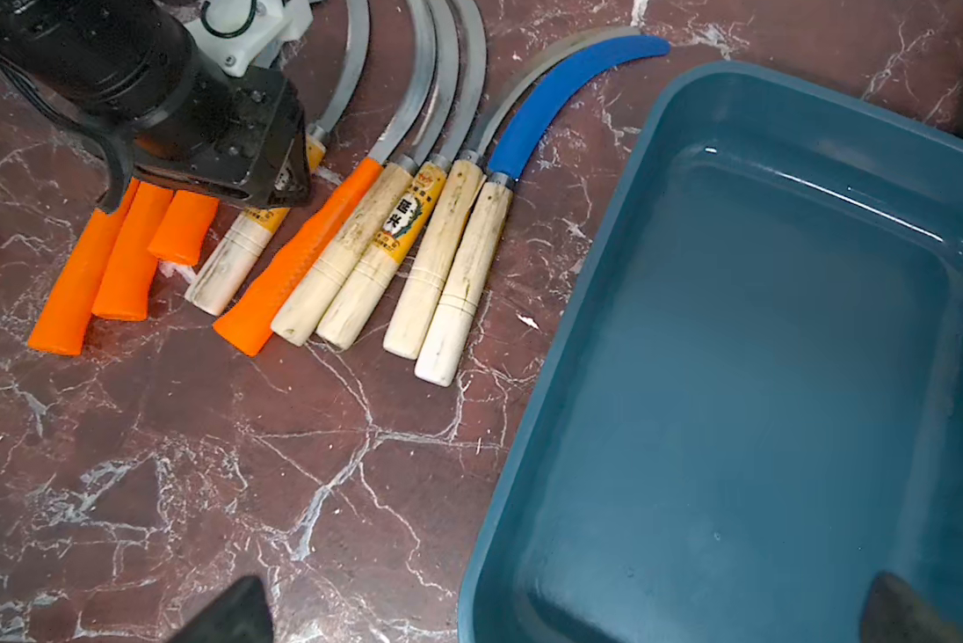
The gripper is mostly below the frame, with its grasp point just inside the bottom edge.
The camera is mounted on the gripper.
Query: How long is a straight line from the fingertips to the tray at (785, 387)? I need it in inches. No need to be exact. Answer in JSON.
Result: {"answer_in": 12}
